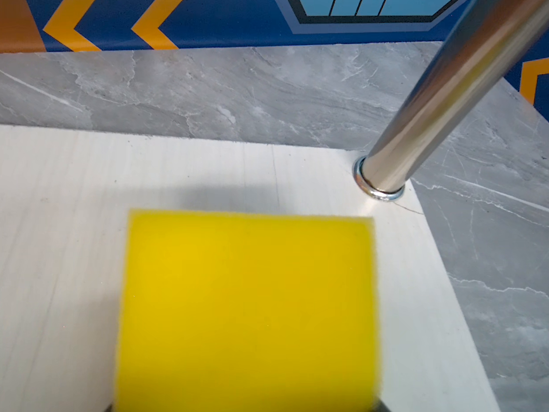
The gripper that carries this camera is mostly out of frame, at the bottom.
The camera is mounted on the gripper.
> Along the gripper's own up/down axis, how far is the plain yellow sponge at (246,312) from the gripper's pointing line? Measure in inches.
up: 1.4 inches
